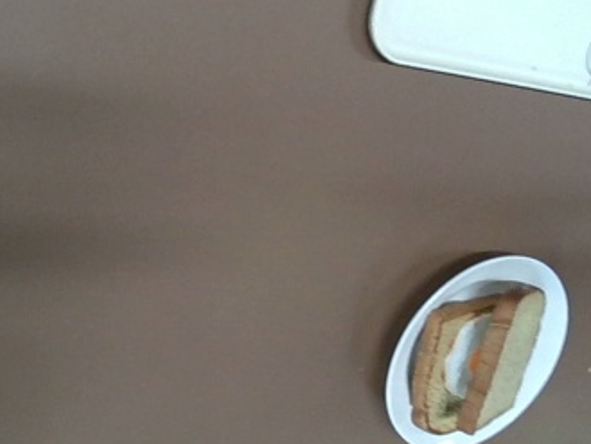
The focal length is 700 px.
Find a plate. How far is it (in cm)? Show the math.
Location: (493, 275)
Edges: (398, 433), (556, 275)
Size in pixels = √((556 − 398)² + (433 − 275)²) = 223 px
True size ≈ 22.5 cm
Depth = focal length × true size / size in pixels = 700 × 22.5 / 223 = 70.6 cm
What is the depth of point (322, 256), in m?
0.606
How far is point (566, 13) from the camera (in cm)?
62.1
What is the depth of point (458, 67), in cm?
59.0
